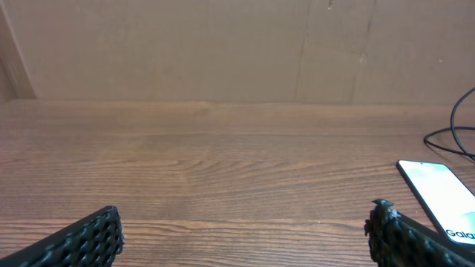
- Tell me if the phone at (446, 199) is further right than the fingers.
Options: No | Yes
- Yes
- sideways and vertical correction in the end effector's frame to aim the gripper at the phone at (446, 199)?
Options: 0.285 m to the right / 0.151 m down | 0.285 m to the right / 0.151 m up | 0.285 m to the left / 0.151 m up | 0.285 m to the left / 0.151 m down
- 0.285 m to the right / 0.151 m down
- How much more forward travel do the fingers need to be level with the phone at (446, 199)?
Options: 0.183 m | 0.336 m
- 0.183 m
